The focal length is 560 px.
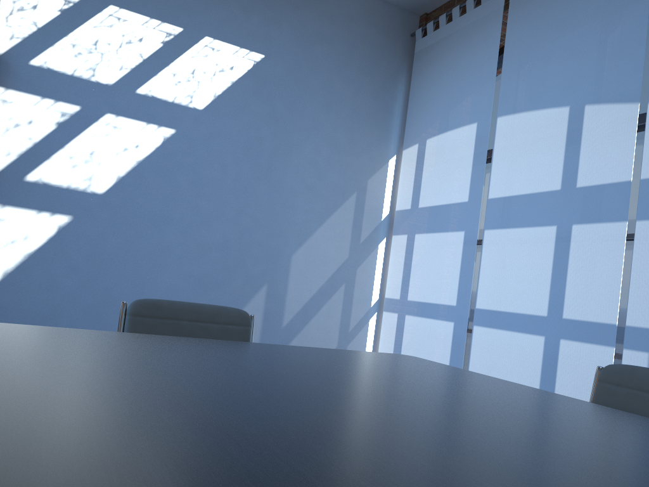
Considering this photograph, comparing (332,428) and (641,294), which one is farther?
(641,294)

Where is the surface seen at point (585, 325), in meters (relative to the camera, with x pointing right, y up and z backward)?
(1.64, -0.37, -3.52)

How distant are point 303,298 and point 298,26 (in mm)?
2516

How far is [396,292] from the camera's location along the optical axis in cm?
538

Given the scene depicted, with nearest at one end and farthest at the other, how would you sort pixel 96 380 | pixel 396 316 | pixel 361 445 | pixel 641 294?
pixel 361 445, pixel 96 380, pixel 641 294, pixel 396 316

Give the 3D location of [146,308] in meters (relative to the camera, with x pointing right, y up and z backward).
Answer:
(-0.70, -0.17, -2.20)

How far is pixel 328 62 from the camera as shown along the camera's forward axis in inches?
210

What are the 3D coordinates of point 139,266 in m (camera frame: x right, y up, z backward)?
(-1.51, 0.00, -4.57)

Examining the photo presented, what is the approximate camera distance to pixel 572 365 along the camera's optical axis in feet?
11.7

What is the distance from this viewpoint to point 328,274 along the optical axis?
5366 mm

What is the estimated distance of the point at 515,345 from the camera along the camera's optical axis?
400 cm

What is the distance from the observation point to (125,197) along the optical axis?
4.51 m

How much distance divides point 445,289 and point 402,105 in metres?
2.09

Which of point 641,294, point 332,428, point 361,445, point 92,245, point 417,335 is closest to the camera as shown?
point 361,445

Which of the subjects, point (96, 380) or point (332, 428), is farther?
point (96, 380)

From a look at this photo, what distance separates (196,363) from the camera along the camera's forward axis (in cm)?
144

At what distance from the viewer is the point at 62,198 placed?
14.1 ft

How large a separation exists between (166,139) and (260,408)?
4057 mm

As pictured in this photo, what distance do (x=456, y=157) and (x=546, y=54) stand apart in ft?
3.56

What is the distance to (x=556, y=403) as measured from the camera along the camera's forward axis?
154 centimetres

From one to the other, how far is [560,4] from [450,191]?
1603 millimetres

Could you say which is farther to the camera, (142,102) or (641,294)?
(142,102)

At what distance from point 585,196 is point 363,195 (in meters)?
2.31
